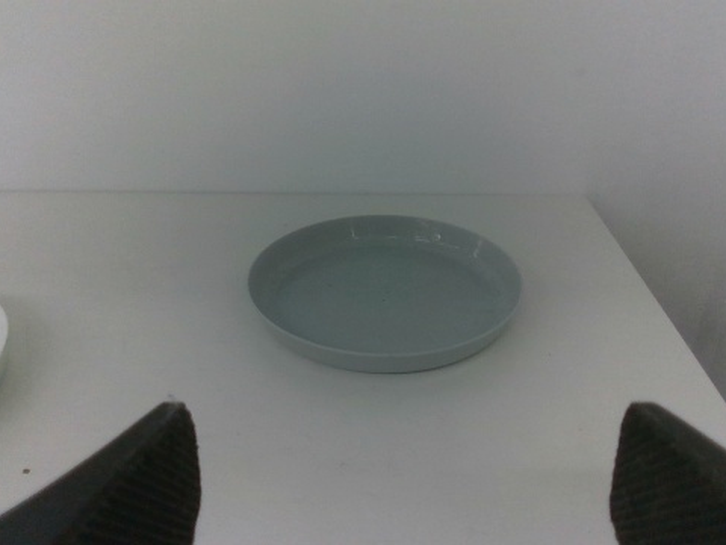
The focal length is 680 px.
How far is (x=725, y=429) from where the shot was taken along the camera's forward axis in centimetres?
37.5

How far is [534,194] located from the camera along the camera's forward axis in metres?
0.657

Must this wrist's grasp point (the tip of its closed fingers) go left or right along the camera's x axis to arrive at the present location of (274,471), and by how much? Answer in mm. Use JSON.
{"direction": "left", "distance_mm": 52}

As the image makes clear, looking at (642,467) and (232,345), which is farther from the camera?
(232,345)

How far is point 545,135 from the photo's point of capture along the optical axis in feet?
2.059

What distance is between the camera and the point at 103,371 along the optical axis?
401 millimetres

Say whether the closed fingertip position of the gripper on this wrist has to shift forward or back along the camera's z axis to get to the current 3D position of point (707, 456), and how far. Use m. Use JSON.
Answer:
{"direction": "back", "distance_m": 0.024}

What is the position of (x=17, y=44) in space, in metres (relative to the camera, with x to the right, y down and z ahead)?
(-0.291, -0.191, 0.582)

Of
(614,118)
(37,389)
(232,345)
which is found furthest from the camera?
(614,118)

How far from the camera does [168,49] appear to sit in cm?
58.5

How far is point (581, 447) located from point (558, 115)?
0.352 metres

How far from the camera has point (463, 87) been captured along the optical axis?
60.6cm

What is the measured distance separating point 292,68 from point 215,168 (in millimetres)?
118

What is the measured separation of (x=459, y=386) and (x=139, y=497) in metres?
0.323

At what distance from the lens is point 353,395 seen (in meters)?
0.392

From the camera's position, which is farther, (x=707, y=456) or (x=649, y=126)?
(x=649, y=126)

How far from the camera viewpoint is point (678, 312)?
721 mm

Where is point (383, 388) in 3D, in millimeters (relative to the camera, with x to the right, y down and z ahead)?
(12, 67, 398)

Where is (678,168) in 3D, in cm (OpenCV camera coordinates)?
(29.7, -9.8, 64.4)

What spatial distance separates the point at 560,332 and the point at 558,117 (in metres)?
0.250

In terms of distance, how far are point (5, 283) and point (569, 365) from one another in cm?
38.5

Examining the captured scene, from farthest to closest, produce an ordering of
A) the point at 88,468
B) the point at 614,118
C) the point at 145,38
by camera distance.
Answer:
the point at 614,118, the point at 145,38, the point at 88,468

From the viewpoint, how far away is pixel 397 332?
1.447ft

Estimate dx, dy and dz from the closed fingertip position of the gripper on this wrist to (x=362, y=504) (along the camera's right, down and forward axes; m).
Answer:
(-0.008, 0.079, 0.208)

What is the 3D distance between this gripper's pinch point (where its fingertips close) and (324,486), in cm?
23.0

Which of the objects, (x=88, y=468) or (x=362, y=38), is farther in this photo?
(x=362, y=38)

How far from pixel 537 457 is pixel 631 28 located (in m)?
0.403
